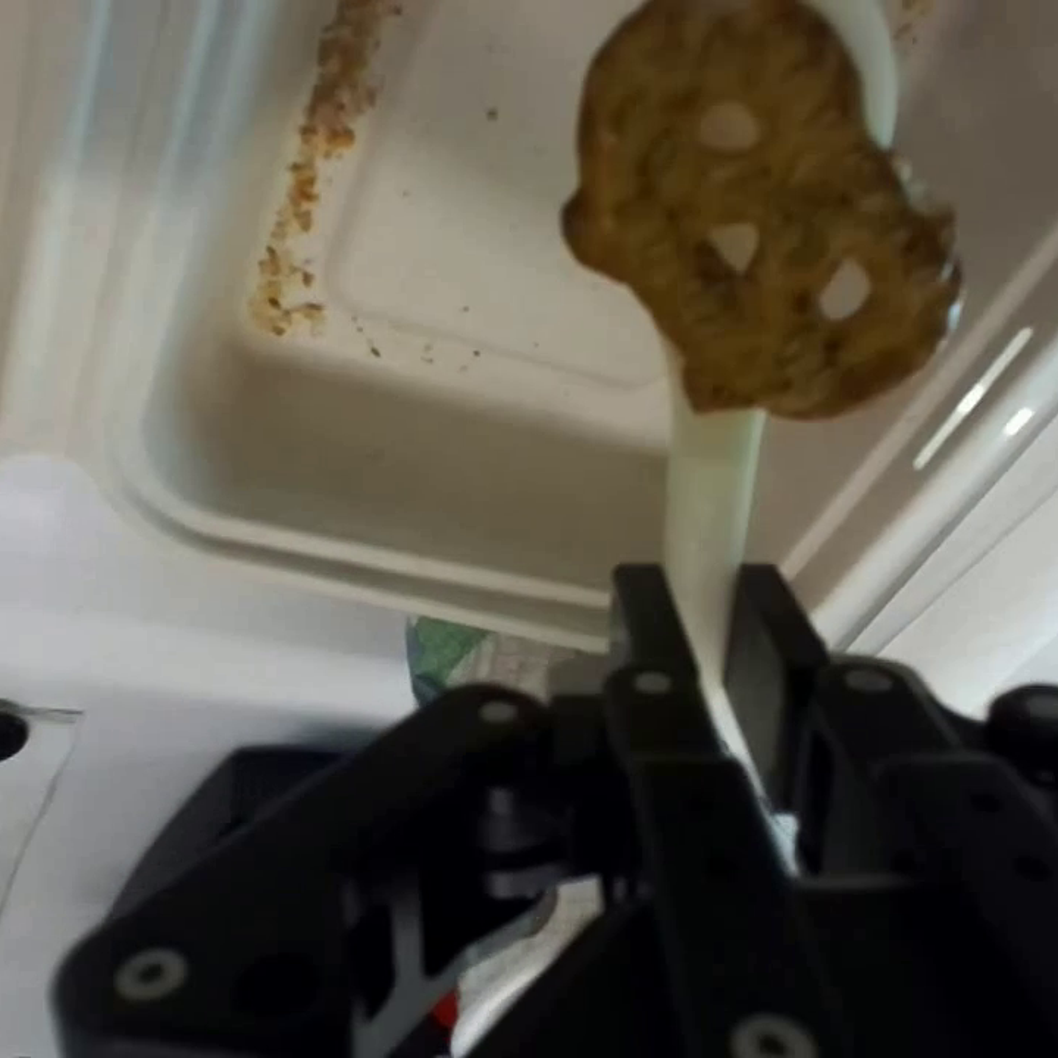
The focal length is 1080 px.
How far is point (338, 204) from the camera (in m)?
0.204
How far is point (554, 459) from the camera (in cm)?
25.0
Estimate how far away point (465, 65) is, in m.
0.190
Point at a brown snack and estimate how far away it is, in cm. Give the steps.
Location: (792, 178)
Edge pixels: (628, 284), (867, 132)
Apparent size = sqrt((867 - 628)^2 + (284 - 132)^2) = 283 px
Real size: about 3.4 cm
Depth = focal length * real size / apparent size = 1080 * 3.4 / 283 = 13.0 cm
